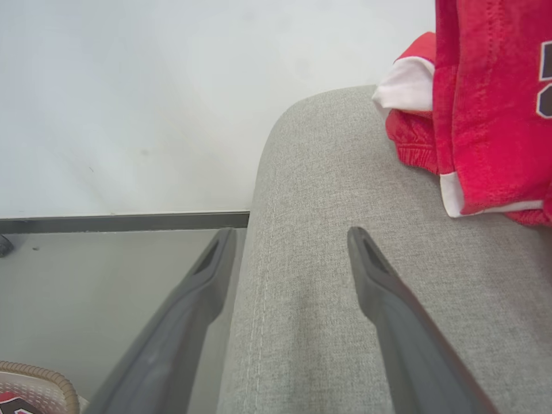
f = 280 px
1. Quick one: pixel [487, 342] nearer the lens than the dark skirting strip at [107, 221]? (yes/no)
Yes
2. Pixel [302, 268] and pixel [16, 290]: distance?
73.7 centimeters
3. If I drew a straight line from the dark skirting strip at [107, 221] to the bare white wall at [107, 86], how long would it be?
33.7 centimeters
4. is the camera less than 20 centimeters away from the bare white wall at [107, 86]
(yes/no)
No
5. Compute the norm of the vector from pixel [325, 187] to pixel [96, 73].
44.0 centimeters
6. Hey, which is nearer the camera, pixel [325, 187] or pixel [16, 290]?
Pixel [325, 187]
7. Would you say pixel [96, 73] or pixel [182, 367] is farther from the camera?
Pixel [96, 73]
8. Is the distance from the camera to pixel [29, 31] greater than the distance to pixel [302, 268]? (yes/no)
Yes
